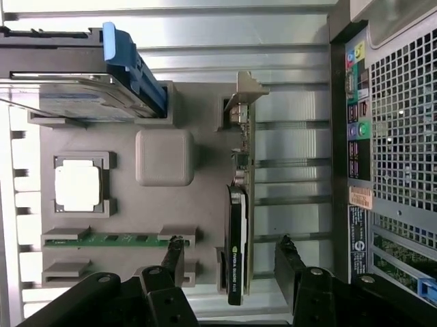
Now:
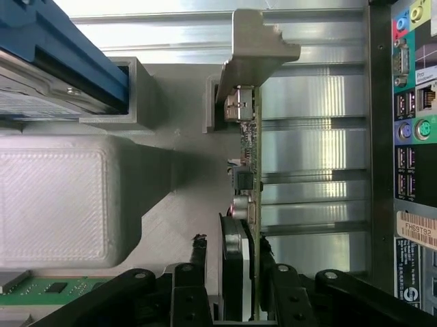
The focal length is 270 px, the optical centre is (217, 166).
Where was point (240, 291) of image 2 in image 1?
[239, 225]
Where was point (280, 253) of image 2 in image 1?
[269, 218]
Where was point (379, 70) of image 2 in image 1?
[337, 88]
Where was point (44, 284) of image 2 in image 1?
[102, 236]
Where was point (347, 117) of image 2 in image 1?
[317, 120]
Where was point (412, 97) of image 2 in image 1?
[356, 107]
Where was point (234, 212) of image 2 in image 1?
[236, 180]
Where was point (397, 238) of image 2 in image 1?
[350, 206]
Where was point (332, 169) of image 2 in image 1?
[306, 158]
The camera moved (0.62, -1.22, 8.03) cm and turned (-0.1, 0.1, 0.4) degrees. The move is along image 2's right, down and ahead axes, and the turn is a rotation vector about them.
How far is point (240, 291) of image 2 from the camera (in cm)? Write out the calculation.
In image 1: (239, 225)
Lens distortion: small
Corrected for the turn = (239, 225) rotated by (0.1, -0.1, -0.4) degrees = (239, 224)
Parallax in y = 224 - 291 = -67 px
Pixels from centre = 224 - 166 = 58 px
Depth = (focal length * move down - pixels from centre * move ahead) / parallax = (270 * (-1.22) - 58 * 8.03) / (-67) = (-329.4 - 465.74) / (-67) = -795.14 / (-67) = 11.9 cm
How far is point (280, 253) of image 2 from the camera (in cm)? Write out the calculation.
In image 1: (269, 218)
Lens distortion: small
Corrected for the turn = (269, 218) rotated by (0.1, -0.1, -0.4) degrees = (269, 217)
Parallax in y = 217 - 253 = -36 px
Pixels from centre = 217 - 166 = 51 px
Depth = (focal length * move down - pixels from centre * move ahead) / parallax = (270 * (-1.22) - 51 * 8.03) / (-36) = (-329.4 - 409.53) / (-36) = -738.93 / (-36) = 20.5 cm
